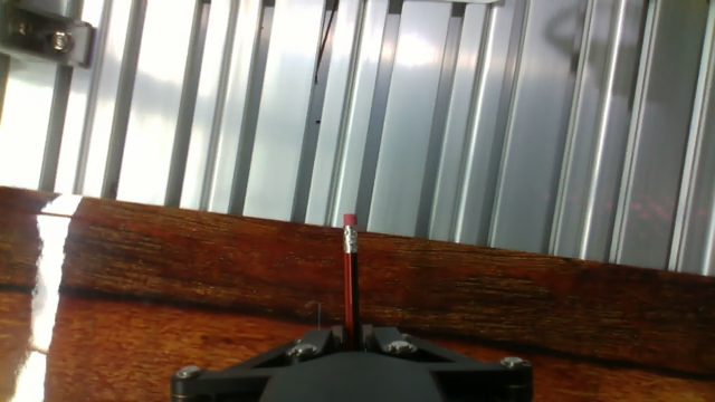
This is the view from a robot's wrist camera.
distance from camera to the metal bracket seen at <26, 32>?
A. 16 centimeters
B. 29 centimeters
B
